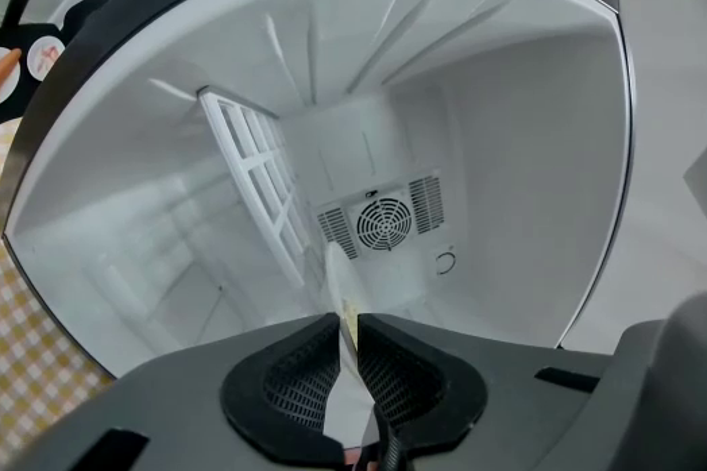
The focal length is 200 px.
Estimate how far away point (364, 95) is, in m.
0.218
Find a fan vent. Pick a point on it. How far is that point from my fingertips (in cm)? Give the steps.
Where the fingertips would meet: at (357, 308), depth ≈ 11.0 cm
Fan vent: at (382, 222), depth ≈ 28.0 cm
Ahead = object depth - fingertip depth = 28.0 - 11.0 = 17.0 cm
Right of the fingertips ≈ 4.6 cm
Down from the fingertips ≈ -4.3 cm
Straight-line distance = √(ahead² + right² + down²) = √(17.0² + 4.6² + (-4.3)²) = 18.1 cm
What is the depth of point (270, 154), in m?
0.135
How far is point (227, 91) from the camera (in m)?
0.076
